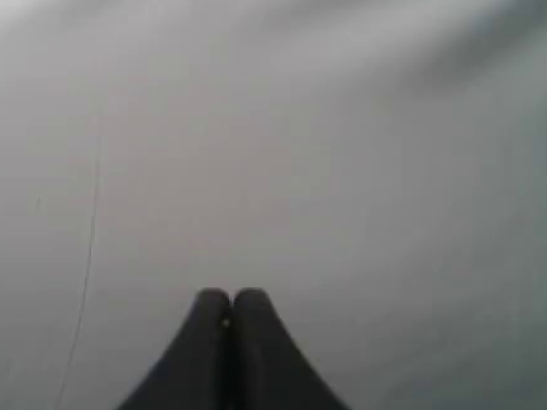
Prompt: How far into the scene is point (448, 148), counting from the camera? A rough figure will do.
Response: 0.84 m

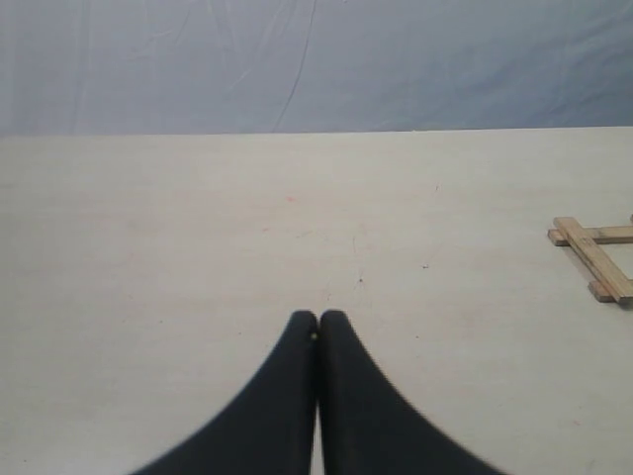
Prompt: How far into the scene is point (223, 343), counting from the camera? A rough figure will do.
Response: 0.36 m

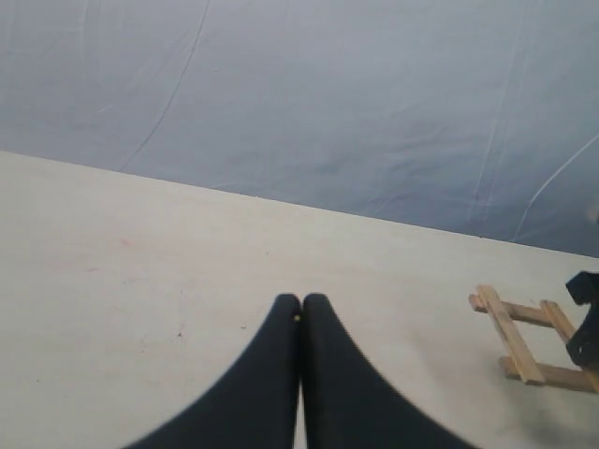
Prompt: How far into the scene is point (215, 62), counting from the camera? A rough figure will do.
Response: 0.77 m

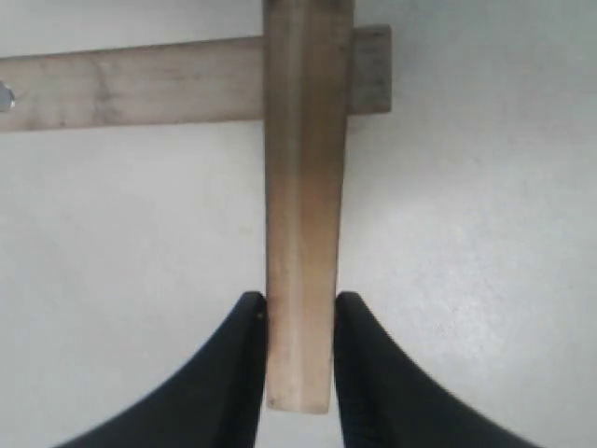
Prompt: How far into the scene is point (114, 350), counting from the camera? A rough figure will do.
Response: 0.23 m

